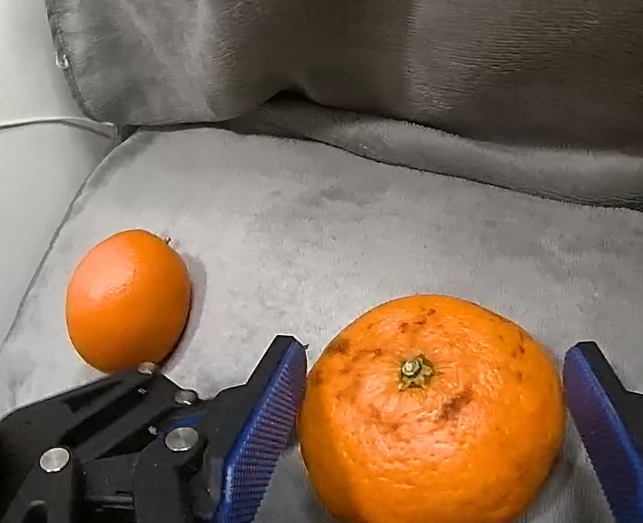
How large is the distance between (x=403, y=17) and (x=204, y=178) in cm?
17.3

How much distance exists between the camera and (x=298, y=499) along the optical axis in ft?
0.534

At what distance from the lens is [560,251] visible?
0.492 ft

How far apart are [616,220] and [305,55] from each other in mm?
146

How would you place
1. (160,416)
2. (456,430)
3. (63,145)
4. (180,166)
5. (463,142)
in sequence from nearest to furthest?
(456,430)
(160,416)
(463,142)
(180,166)
(63,145)

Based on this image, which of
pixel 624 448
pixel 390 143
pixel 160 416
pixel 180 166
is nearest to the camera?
pixel 624 448

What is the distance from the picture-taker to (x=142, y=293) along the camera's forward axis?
20.2 centimetres

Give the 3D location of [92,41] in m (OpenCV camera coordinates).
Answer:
(-0.174, -0.148, 0.280)

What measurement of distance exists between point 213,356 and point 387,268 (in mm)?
95

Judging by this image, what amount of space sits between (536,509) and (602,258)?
8.8 cm

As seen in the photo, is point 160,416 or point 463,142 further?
point 463,142

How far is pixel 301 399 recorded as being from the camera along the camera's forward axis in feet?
0.399

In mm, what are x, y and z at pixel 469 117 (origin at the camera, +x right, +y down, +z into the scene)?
(59, -59, 176)

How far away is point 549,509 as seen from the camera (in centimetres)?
11.6

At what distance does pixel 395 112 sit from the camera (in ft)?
0.689

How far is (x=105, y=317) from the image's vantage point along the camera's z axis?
198 millimetres

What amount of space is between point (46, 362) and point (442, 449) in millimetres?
323

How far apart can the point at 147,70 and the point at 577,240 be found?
0.280m

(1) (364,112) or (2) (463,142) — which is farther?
(1) (364,112)

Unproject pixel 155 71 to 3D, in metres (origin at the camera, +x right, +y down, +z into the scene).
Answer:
(-0.116, -0.121, 0.280)

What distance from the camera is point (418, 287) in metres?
0.175

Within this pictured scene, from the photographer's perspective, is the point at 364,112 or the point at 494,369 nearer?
the point at 494,369

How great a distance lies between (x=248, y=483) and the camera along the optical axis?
8.0 centimetres
